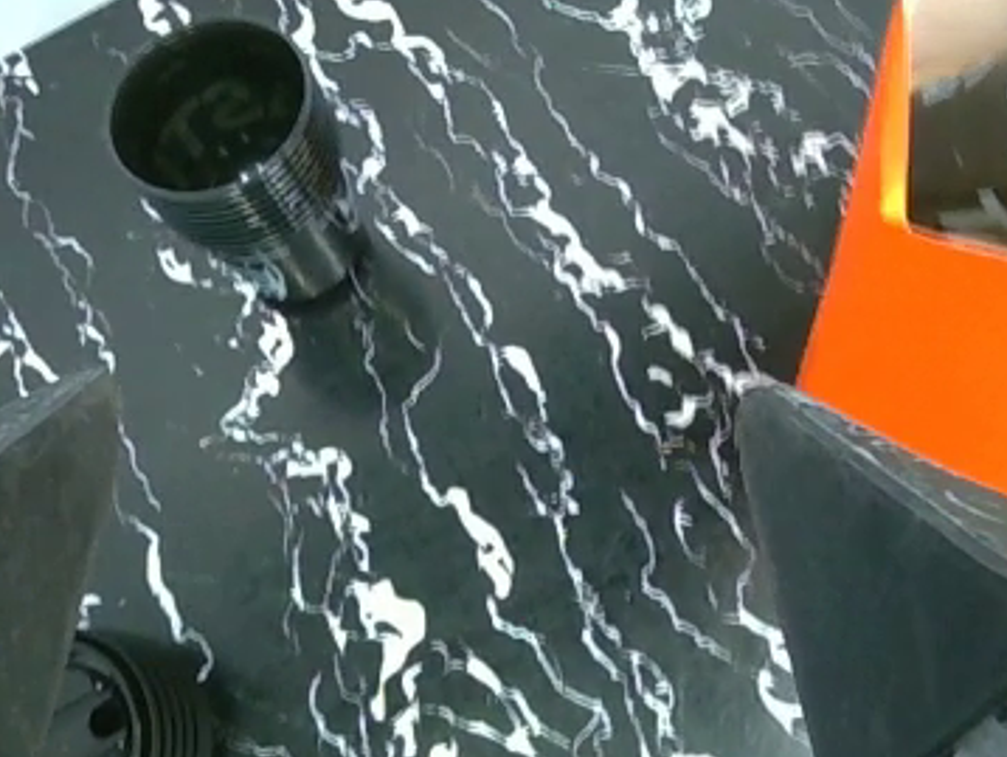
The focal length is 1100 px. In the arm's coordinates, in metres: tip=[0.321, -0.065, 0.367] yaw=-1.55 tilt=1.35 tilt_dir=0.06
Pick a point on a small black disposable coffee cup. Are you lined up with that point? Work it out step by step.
Small black disposable coffee cup: at (226, 142)
Where the gripper would land if lowered straight down: (586, 697)
Error right in the picture ≈ -0.153 m
Error up in the picture ≈ 0.242 m
Picture right, in the arm's axes = (cos(yaw), sin(yaw)) = (cos(-1.55), sin(-1.55)) = (0.021, -1.000)
Picture up, in the arm's axes = (-sin(yaw), cos(yaw)) = (1.000, 0.021)
Move = error right × picture right + error up × picture up = -0.153 × (0.021, -1.000) + 0.242 × (1.000, 0.021) = (0.239, 0.158) m
Goal = tip + move = (0.321, -0.065) + (0.239, 0.158) = (0.560, 0.093) m
Distance to move = √(0.239² + 0.158²) = 0.287 m
Lined up (within 0.02 m)? 0.287 ≥ 0.02, so no
